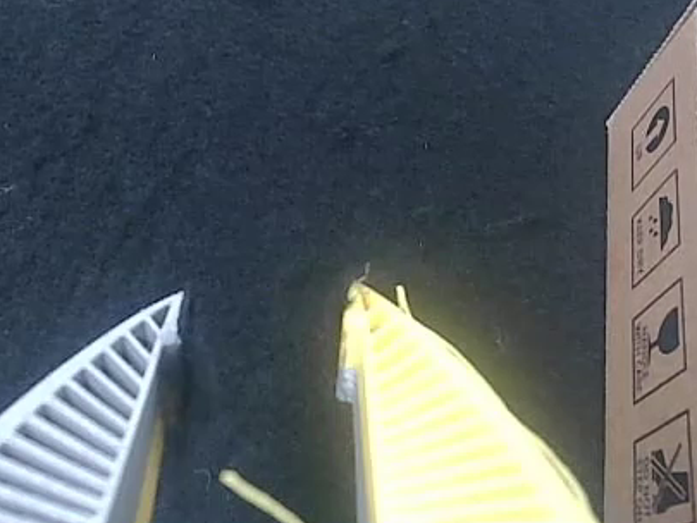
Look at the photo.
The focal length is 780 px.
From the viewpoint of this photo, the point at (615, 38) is 24.6 cm away.
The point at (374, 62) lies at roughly 22.8 cm from the camera.
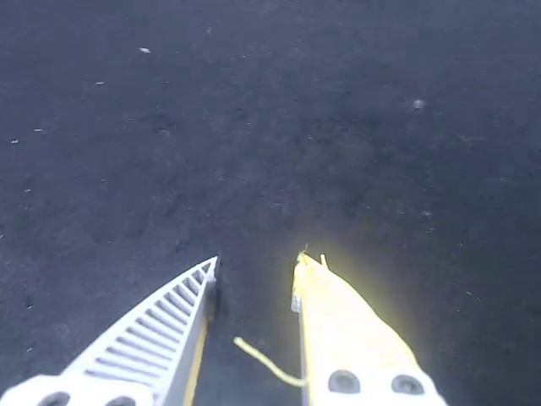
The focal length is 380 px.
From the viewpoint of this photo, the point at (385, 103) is 23.5 cm away.
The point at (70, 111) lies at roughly 23.9 cm from the camera.
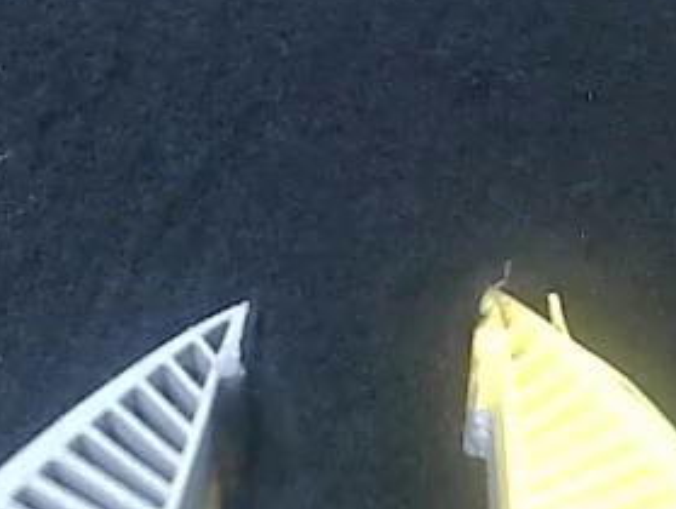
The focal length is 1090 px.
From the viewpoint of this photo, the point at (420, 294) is 18.4 cm away.
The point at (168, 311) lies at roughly 18.2 cm from the camera.
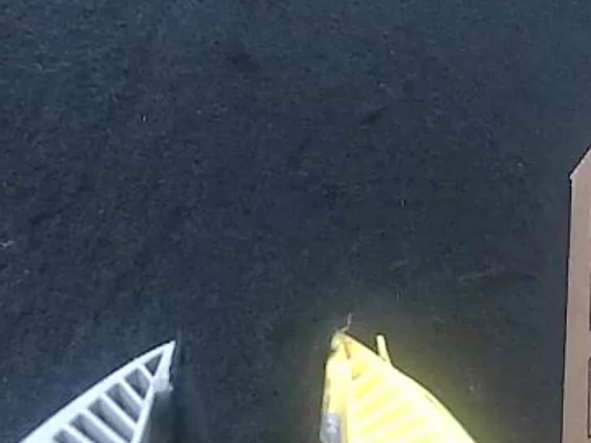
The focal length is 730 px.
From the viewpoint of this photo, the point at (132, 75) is 23.9 cm away.
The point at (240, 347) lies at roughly 17.9 cm from the camera.
